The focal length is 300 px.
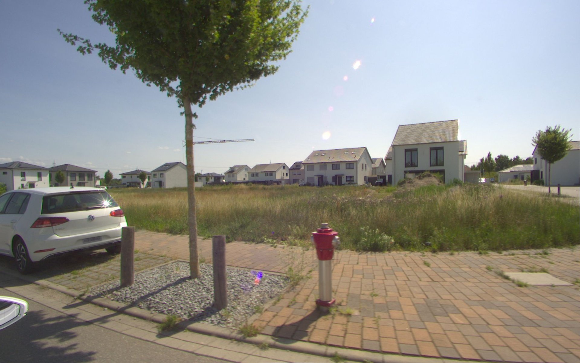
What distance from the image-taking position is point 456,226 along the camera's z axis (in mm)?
6758

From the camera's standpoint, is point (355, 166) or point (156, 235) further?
point (355, 166)

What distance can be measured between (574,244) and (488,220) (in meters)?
1.51

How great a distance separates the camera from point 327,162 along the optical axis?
71412mm

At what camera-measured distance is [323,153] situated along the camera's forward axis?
78.2 metres

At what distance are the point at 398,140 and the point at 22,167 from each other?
298 ft

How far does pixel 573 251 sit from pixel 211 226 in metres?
8.48

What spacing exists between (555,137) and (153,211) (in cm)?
3047

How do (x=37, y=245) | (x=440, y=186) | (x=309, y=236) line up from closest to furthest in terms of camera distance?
(x=37, y=245) < (x=309, y=236) < (x=440, y=186)

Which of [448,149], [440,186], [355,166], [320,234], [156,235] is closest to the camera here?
[320,234]

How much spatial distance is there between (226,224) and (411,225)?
500 cm

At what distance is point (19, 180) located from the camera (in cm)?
7629

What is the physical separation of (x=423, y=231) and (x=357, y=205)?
23.0 ft

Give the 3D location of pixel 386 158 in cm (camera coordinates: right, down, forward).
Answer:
(2115, -605, 6512)

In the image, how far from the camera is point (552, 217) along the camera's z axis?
7566 mm

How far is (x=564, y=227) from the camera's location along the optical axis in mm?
6687

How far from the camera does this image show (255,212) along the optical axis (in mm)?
9458

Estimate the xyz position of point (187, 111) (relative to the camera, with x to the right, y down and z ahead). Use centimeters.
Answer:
(-152, -108, 439)

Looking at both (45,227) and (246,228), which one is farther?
(246,228)

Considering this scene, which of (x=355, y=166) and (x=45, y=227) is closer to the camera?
(x=45, y=227)

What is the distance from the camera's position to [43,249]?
16.7 feet

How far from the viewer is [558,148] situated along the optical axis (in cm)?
2395

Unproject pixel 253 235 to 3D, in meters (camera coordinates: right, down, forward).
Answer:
(-0.94, 1.16, 7.50)
